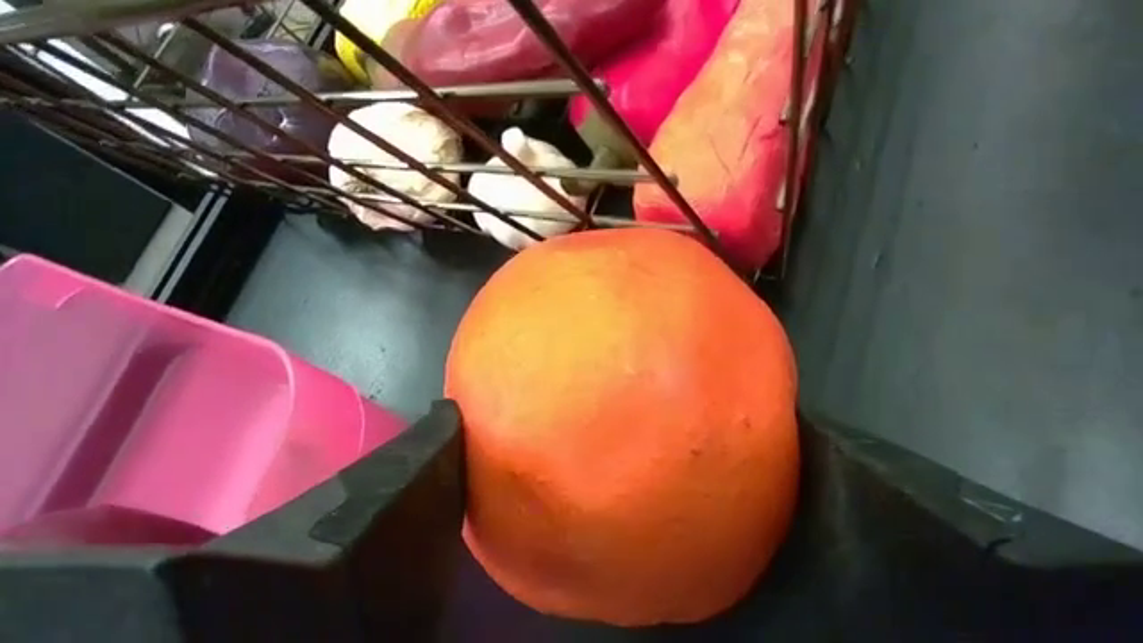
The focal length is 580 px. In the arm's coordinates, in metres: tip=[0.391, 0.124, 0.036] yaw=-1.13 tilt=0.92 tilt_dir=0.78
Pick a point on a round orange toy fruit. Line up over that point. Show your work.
Round orange toy fruit: at (624, 424)
Spot straight below the gripper: (630, 428)
Offset right in the image ≈ 0.006 m
Offset up in the image ≈ -0.007 m
Image right, in the arm's axes = (cos(yaw), sin(yaw)) = (cos(-1.13), sin(-1.13)) = (0.427, -0.904)
Image up, in the arm's axes = (-sin(yaw), cos(yaw)) = (0.904, 0.427)
Move = offset right × image right + offset up × image up = 0.006 × (0.427, -0.904) + (-0.007) × (0.904, 0.427) = (-0.004, -0.008) m
New position = tip + move = (0.391, 0.124) + (-0.004, -0.008) = (0.387, 0.116) m
Length of the move = √((-0.004)² + (-0.008)²) = 0.009 m
Lined up to begin with (within 0.02 m)? 0.009 < 0.02, so yes
